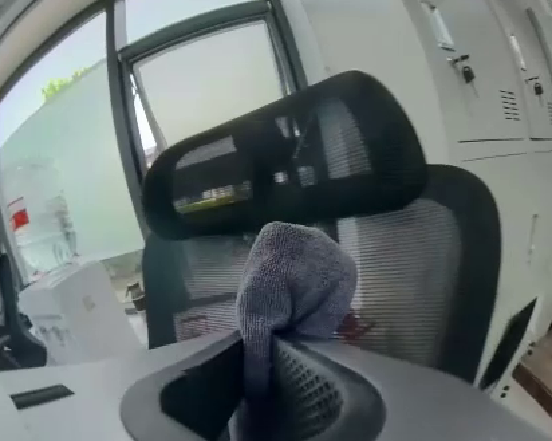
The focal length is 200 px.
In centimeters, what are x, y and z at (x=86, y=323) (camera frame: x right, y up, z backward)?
(-72.1, -39.4, -53.7)

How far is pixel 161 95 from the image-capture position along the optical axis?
1015 mm

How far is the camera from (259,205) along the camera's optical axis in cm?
26.4

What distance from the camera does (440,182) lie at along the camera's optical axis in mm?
194

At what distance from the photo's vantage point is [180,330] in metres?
0.294

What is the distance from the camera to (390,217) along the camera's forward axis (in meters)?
0.215

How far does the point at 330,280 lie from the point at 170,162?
0.982 ft

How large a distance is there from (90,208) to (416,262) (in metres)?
1.588

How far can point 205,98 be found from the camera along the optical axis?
105.5cm

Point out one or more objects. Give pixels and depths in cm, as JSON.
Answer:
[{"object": "grey cloth", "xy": [287, 288], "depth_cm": 9.6}]

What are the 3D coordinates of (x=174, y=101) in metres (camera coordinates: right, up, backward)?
(-0.591, 0.722, -1.038)

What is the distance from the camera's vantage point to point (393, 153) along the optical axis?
0.564 feet

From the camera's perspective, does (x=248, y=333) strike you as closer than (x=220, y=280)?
Yes

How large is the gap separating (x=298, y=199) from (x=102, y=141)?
1350mm

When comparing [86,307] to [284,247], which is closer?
[284,247]

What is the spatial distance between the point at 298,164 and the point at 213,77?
1.164 m

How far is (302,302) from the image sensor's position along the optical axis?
0.319 ft

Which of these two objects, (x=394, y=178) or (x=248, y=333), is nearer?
(x=248, y=333)
